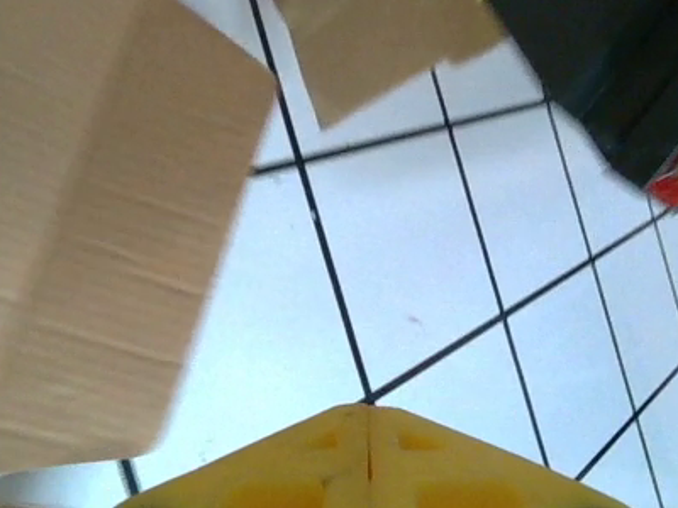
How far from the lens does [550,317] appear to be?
369 mm

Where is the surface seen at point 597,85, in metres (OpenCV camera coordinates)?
(0.058, -0.038, 0.146)

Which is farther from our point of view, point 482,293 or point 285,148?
point 482,293

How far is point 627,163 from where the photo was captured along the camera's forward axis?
0.421 feet

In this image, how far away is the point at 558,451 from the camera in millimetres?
357

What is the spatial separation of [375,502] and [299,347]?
0.626ft

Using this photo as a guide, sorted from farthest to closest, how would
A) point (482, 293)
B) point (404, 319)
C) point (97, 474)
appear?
point (482, 293) → point (404, 319) → point (97, 474)

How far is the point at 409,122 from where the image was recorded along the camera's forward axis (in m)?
0.314

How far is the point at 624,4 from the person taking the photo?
0.140m

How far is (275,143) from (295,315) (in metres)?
0.067

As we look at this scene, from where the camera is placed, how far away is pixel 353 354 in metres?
0.275

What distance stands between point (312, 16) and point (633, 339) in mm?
310

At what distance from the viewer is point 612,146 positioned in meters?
0.142

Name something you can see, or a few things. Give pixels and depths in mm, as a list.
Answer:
- white gridded table (405,244): 302 mm

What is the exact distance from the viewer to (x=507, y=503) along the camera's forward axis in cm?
7.0

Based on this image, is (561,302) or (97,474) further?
(561,302)

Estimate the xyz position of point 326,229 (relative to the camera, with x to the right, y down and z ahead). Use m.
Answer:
(-0.005, -0.010, 0.273)

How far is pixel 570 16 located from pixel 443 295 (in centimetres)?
18.3
